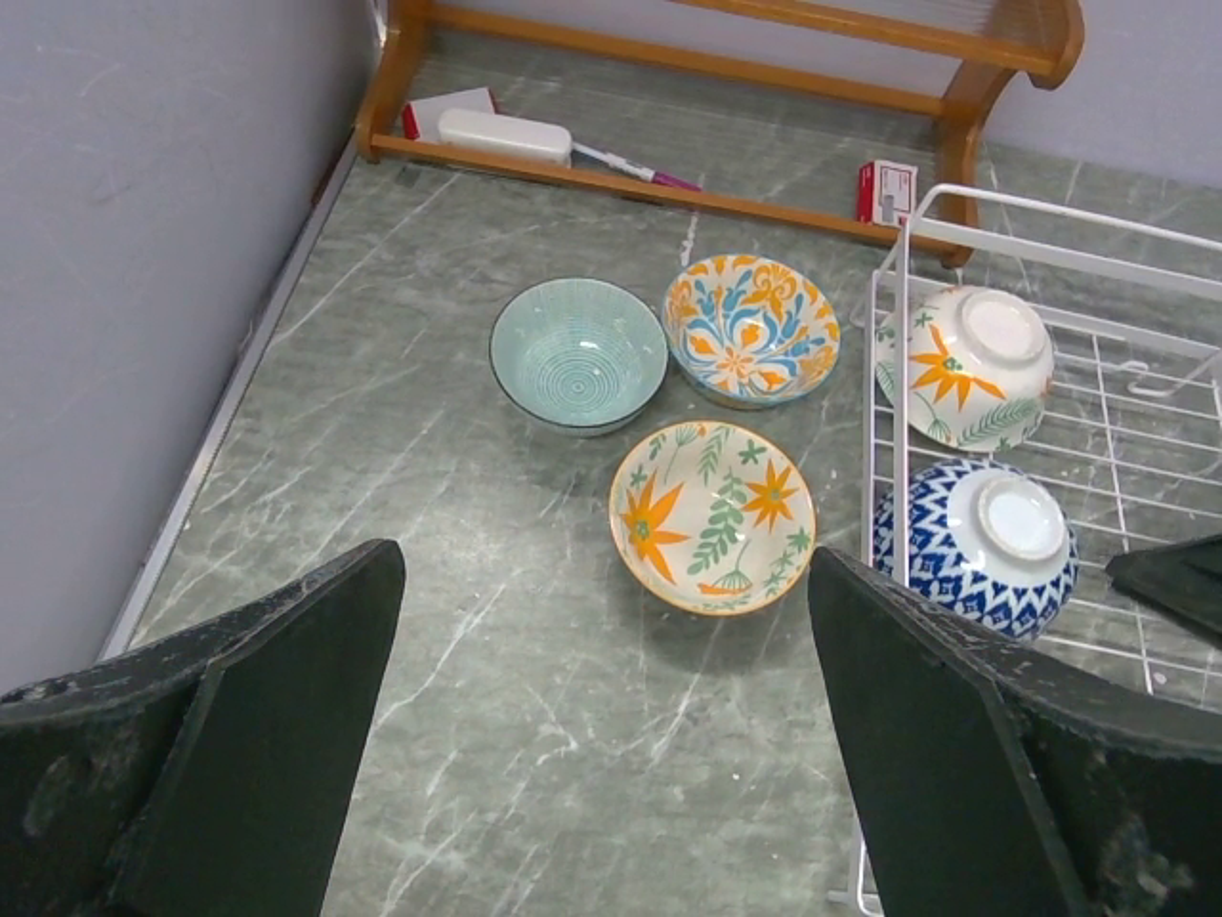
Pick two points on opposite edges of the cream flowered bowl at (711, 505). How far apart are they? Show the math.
Actual size ≈ 12.0 cm
Edges: (610, 519), (814, 519)
Size in the image = 814 - 610 = 204 px
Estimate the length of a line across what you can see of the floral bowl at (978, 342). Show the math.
Actual size ≈ 8.6 cm
Edges: (909, 369), (1053, 369)
Size in the image = 1053 - 909 = 144 px
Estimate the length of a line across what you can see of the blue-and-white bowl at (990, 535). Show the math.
Actual size ≈ 9.3 cm
Edges: (912, 508), (1076, 581)
Size in the image = √((1076 - 912)² + (581 - 508)²) = 180 px
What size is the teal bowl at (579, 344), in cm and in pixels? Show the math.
Actual size ≈ 10.9 cm
Edges: (512, 300), (644, 405)
Size in the image = √((644 - 512)² + (405 - 300)²) = 169 px
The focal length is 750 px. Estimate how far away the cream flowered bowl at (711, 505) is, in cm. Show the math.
Distance = focal length × actual size / size in the image = 750 × 12.0 / 204 = 44.1 cm
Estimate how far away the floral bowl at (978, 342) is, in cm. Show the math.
Distance = focal length × actual size / size in the image = 750 × 8.6 / 144 = 44.8 cm
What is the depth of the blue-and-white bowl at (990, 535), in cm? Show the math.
Distance = focal length × actual size / size in the image = 750 × 9.3 / 180 = 38.8 cm
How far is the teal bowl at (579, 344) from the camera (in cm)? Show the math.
Distance = focal length × actual size / size in the image = 750 × 10.9 / 169 = 48.4 cm
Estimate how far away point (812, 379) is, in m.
0.489
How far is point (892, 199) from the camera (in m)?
0.605
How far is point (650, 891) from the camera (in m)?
0.391
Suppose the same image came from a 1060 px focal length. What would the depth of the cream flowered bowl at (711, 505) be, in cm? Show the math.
Distance = focal length × actual size / size in the image = 1060 × 12.0 / 204 = 62.4 cm
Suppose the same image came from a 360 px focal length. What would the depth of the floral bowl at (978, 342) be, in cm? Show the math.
Distance = focal length × actual size / size in the image = 360 × 8.6 / 144 = 21.5 cm
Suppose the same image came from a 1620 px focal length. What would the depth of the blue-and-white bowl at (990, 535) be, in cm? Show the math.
Distance = focal length × actual size / size in the image = 1620 × 9.3 / 180 = 83.7 cm
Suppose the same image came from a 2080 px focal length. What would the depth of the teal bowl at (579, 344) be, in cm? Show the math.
Distance = focal length × actual size / size in the image = 2080 × 10.9 / 169 = 134.2 cm
